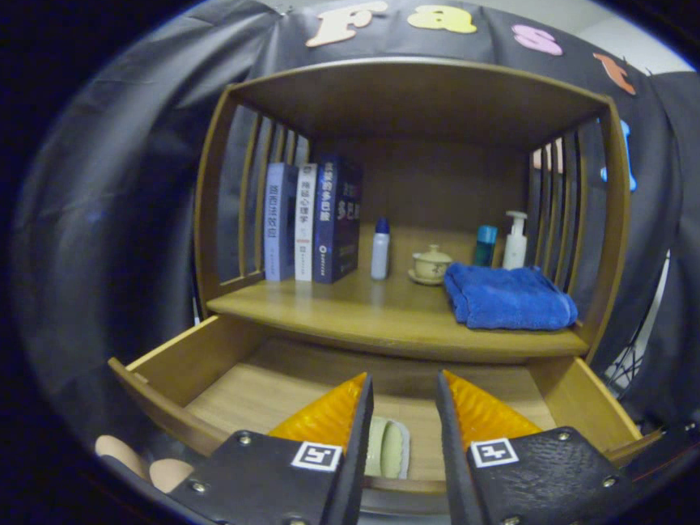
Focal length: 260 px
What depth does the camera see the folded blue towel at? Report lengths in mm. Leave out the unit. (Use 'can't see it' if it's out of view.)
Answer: 290
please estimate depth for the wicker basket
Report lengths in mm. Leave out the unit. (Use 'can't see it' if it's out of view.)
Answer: can't see it
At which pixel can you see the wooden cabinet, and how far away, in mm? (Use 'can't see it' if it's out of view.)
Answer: (415, 96), 327 millimetres
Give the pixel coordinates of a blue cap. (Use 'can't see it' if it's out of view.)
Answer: (382, 226)
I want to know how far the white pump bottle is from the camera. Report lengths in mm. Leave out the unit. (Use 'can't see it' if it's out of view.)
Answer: 460
